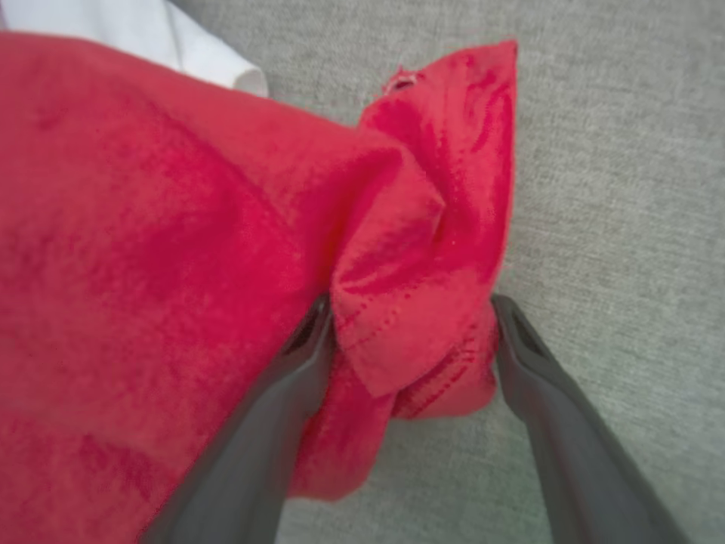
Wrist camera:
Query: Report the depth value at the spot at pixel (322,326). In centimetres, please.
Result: Approximately 9.1 centimetres.
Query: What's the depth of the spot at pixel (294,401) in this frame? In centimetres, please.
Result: I'd say 7.8 centimetres.
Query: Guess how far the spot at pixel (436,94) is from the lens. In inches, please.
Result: It's roughly 3.2 inches from the lens.
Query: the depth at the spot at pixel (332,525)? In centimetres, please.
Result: 10.7 centimetres from the camera.
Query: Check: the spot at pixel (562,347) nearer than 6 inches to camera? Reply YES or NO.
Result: YES
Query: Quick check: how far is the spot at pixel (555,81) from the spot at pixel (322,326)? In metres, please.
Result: 0.085 metres or so.
